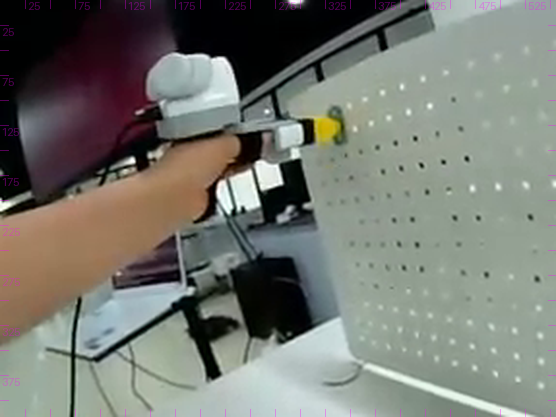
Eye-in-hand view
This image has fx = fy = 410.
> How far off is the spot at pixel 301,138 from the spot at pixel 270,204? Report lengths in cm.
About 267.8 cm.
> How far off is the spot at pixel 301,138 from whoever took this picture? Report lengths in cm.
About 39.1 cm.
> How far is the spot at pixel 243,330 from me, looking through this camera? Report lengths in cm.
About 321.3 cm.
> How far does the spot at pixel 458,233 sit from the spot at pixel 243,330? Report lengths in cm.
About 306.0 cm.
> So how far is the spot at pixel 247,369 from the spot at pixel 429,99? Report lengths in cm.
About 49.9 cm.
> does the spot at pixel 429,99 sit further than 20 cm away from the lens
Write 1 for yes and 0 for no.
1
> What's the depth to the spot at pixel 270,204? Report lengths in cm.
About 306.7 cm.
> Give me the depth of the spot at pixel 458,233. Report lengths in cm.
About 34.3 cm.
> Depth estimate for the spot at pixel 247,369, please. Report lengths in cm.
About 63.1 cm.
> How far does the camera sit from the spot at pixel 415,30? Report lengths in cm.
About 352.0 cm.
